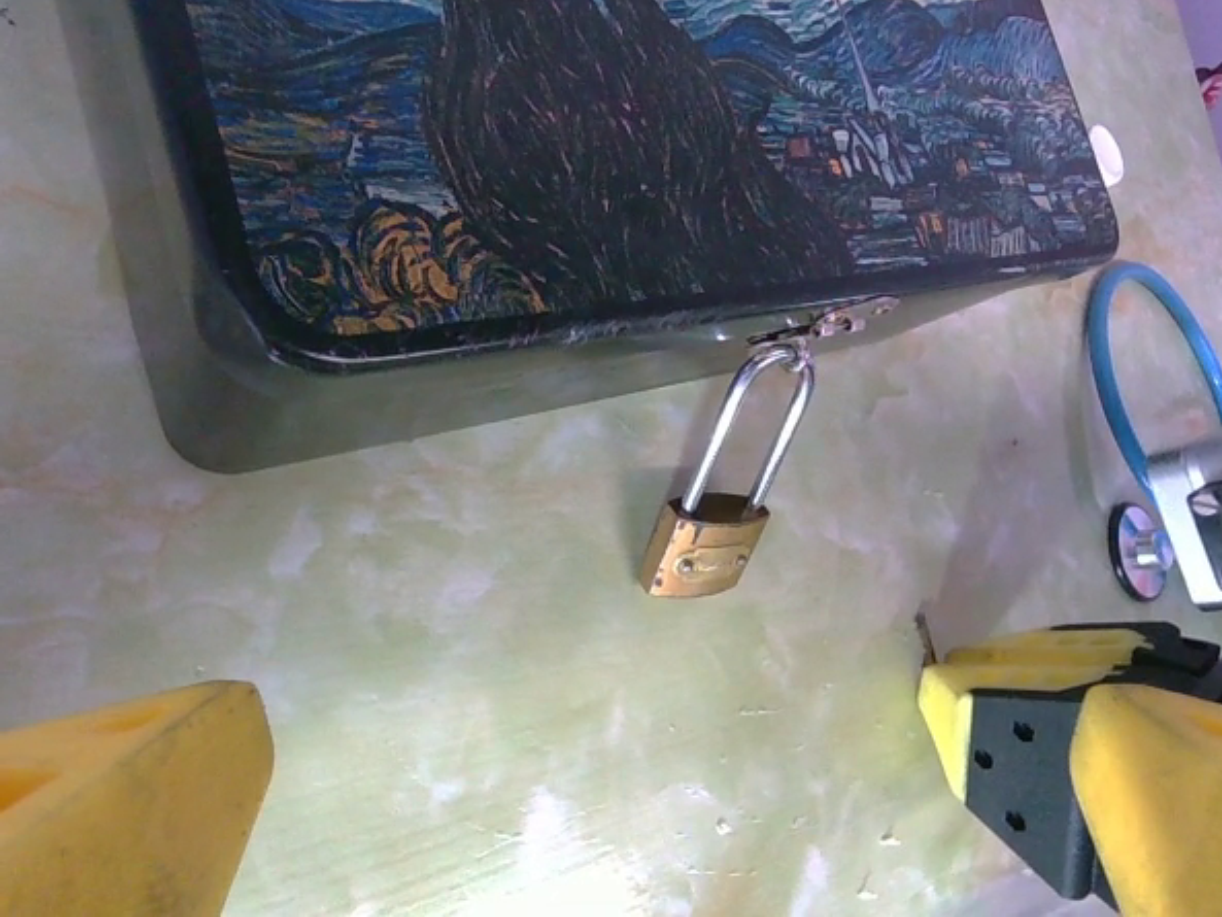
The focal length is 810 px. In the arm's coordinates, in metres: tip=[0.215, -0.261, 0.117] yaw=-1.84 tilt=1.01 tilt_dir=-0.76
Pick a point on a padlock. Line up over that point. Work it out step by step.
Padlock: at (707, 534)
Going straight down, the gripper lands at: (385, 681)
Gap right in the picture ≈ 0.069 m
Gap up in the picture ≈ 0.037 m
Picture right, in the arm's axes = (cos(yaw), sin(yaw)) = (cos(-1.84), sin(-1.84)) = (-0.266, -0.964)
Picture up, in the arm's axes = (-sin(yaw), cos(yaw)) = (0.964, -0.266)
Move = gap right × picture right + gap up × picture up = 0.069 × (-0.266, -0.964) + 0.037 × (0.964, -0.266) = (0.017, -0.076) m
Goal = tip + move = (0.215, -0.261) + (0.017, -0.076) = (0.232, -0.337) m
Length of the move = √(0.017² + (-0.076)²) = 0.078 m
Lined up before moving (within 0.02 m)? 0.078 ≥ 0.02, so no
